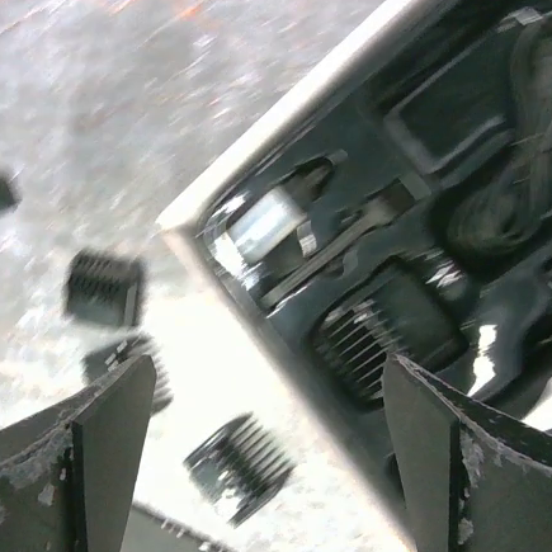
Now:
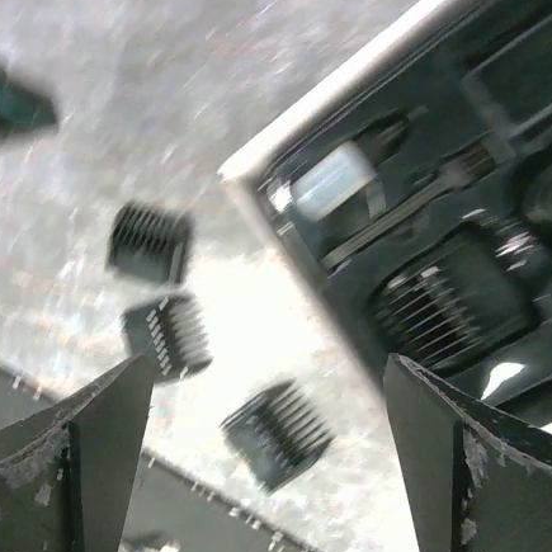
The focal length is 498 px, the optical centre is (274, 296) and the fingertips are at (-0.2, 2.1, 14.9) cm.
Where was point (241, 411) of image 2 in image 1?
[204, 447]
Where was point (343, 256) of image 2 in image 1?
[281, 295]
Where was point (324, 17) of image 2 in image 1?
[254, 63]
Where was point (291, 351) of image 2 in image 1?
[246, 386]
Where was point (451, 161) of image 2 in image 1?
[373, 200]
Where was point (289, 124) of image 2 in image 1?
[222, 172]
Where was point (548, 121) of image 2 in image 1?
[464, 155]
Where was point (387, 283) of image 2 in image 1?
[325, 318]
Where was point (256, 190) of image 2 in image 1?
[194, 237]
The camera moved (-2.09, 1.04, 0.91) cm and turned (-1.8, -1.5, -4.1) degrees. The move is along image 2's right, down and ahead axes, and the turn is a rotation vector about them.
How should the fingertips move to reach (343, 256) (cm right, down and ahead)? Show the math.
Same point in image 1: (281, 295)
Lens distortion: small
With the camera's turn undone = (281, 295) rotated by (1.8, 1.5, 4.1) degrees = (295, 280)
Shift in x = 295 - 343 = -48 px
Pixels from centre = 295 - 274 = 21 px
Depth = (focal length * move right - pixels from centre * move ahead) / shift = (498 * (-2.09) - 21 * 0.91) / (-48) = (-1040.82 - 19.11) / (-48) = -1059.93 / (-48) = 22.1 cm
Right of the camera = (x - centre x) * depth / focal length = (343 - 274) * 22.1 / 498 = 3.1 cm
Down from the camera = (y - centre y) * depth / focal length = (256 - 296) * 22.1 / 498 = -1.8 cm
From the fingertips = (right, down, depth) - fingertips = (3.1, -1.8, 22.1) - (-0.2, 2.1, 14.9) = (3.3, -3.9, 7.2) cm
Between the fingers? no
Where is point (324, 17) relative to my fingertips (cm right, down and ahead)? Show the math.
Same point in image 1: (254, 63)
Lens distortion: small
With the camera's turn undone = (254, 63) rotated by (1.8, 1.5, 4.1) degrees = (284, 43)
Shift in x = 284 - 324 = -40 px
Pixels from centre = 284 - 274 = 10 px
Depth = (focal length * move right - pixels from centre * move ahead) / shift = (498 * (-2.09) - 10 * 0.91) / (-40) = (-1040.82 - 9.1) / (-40) = -1049.92 / (-40) = 26.2 cm
Right of the camera: about 2.7 cm
Down from the camera: about -14.9 cm
From the fingertips = (right, down, depth) - fingertips = (2.7, -14.9, 26.2) - (-0.2, 2.1, 14.9) = (2.9, -17.0, 11.3) cm
Between the fingers? no
